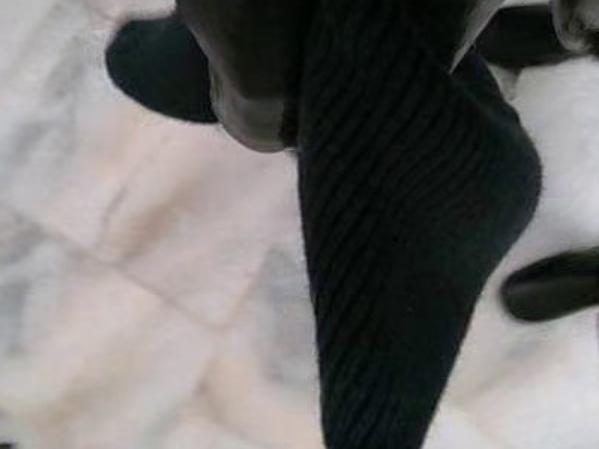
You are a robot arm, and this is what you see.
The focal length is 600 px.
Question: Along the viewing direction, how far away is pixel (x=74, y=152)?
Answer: 28.9 inches

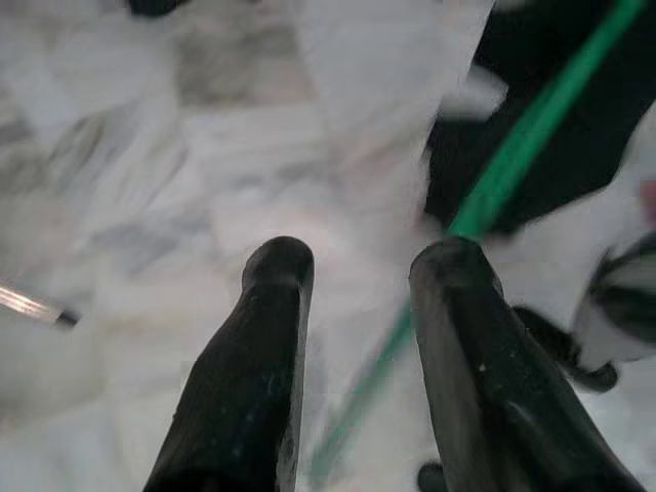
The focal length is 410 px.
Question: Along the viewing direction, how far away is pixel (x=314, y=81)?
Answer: 35.9 inches

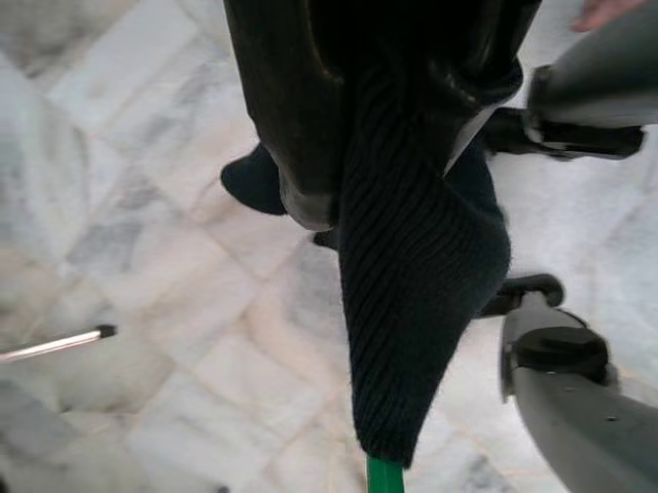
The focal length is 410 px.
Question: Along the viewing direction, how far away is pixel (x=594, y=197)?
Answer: 25.5 inches

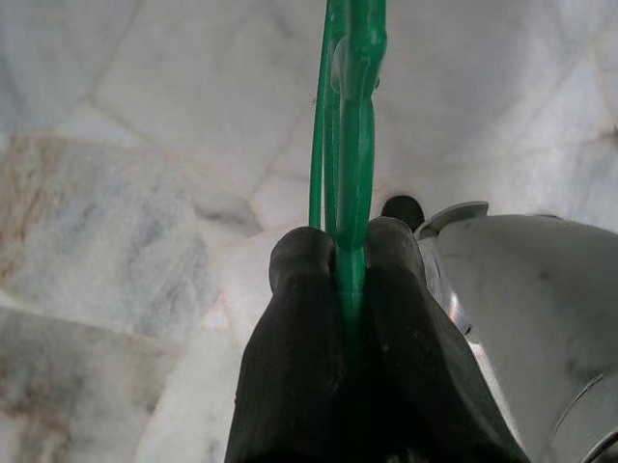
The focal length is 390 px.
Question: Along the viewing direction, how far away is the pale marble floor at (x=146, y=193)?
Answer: 25.6 inches

